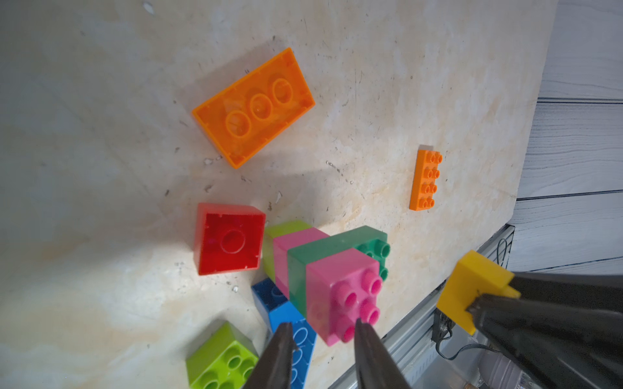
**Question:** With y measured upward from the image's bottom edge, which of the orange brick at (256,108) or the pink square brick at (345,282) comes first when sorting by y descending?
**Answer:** The orange brick

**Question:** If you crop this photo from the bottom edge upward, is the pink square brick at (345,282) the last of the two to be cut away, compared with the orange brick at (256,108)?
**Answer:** No

